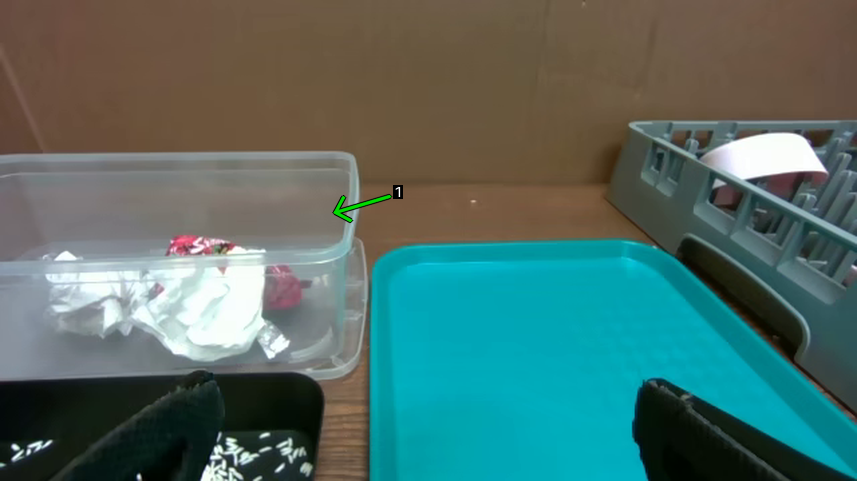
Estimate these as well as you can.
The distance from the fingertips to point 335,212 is 358 mm.
